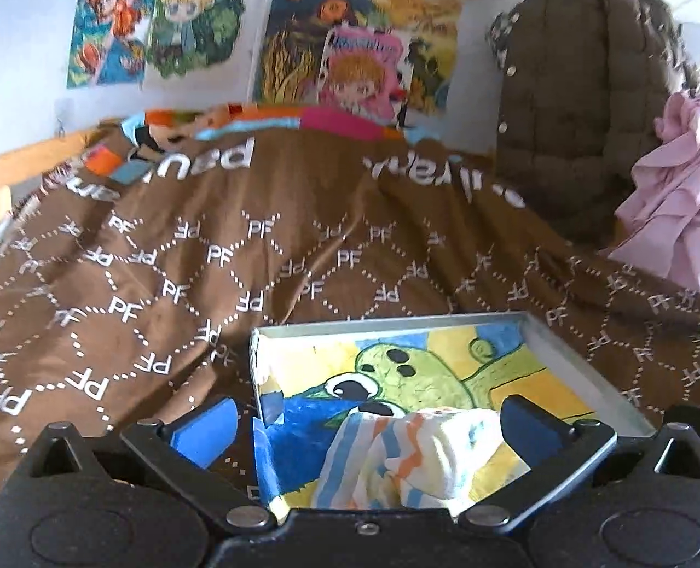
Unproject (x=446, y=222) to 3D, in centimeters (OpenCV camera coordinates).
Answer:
(14.4, -9.4, 60.1)

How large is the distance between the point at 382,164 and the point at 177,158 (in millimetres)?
334

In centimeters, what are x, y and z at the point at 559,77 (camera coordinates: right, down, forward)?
(42.7, -43.7, 69.2)

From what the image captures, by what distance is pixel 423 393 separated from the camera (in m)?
0.391

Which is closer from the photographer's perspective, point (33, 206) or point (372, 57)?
point (33, 206)

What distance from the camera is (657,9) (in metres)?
0.539

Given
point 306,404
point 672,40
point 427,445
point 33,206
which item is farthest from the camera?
point 672,40

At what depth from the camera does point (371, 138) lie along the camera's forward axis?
2.262 ft

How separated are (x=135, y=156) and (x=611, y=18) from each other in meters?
1.020

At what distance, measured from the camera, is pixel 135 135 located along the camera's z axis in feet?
2.501

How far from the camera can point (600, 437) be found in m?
0.078

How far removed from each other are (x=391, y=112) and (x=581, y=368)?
0.851 metres

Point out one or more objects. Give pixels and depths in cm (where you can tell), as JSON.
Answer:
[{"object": "bundled striped yellow-and-white soft cloth", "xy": [408, 462], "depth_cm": 24.9}, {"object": "painted green-creature floor", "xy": [528, 385]}]

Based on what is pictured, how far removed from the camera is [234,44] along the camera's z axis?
0.891 meters

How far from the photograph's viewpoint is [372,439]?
0.278 m

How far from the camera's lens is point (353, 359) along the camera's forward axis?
42.2 centimetres

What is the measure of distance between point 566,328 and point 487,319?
0.390 ft

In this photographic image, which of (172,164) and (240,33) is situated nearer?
(172,164)
